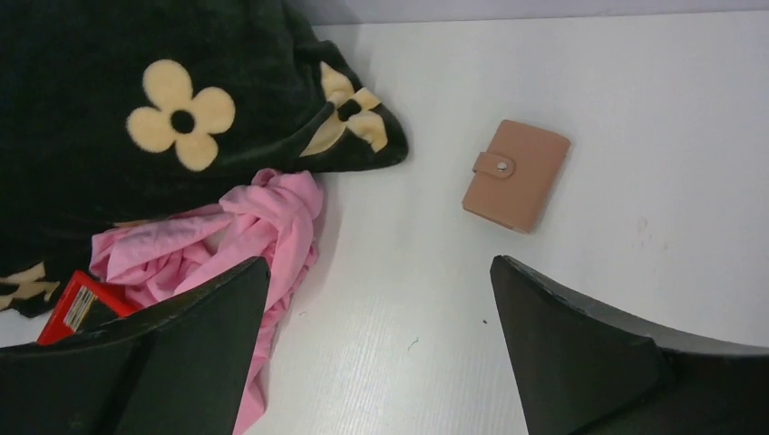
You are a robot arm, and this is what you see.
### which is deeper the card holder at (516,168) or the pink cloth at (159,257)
The pink cloth.

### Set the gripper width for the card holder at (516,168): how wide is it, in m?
About 0.078 m.

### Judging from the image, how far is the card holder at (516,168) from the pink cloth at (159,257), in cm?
About 43.2 cm.

